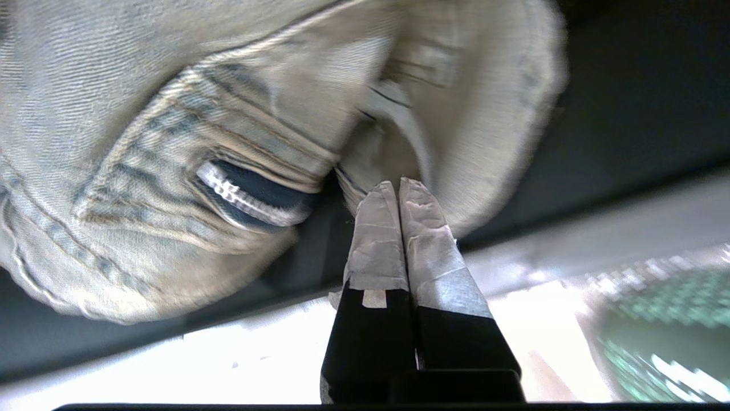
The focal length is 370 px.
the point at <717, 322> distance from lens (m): 0.311
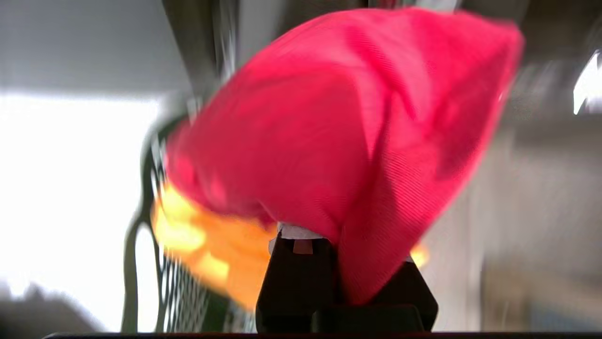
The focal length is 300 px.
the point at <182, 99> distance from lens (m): 0.616
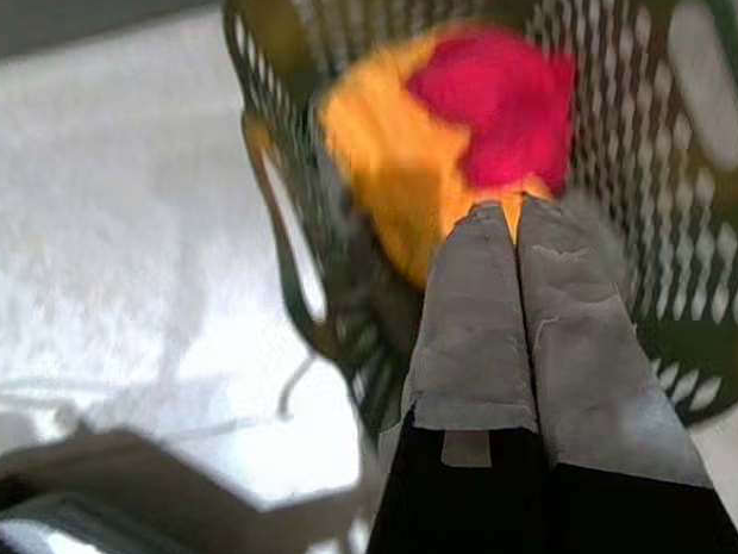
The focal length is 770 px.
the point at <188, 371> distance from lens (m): 0.753
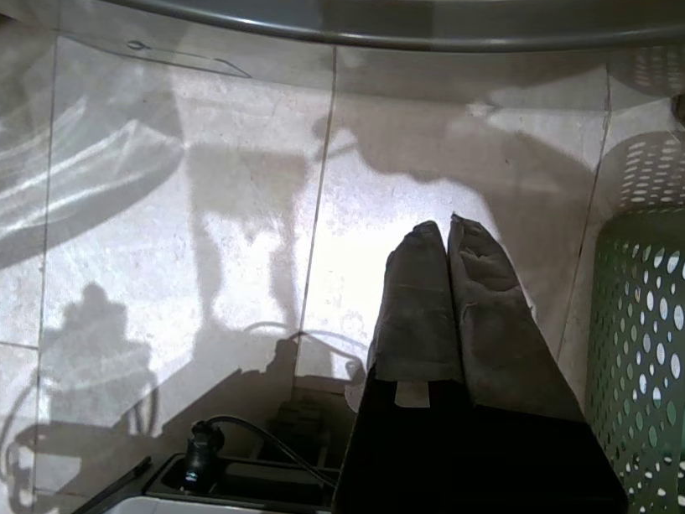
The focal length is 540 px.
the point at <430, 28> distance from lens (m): 0.338
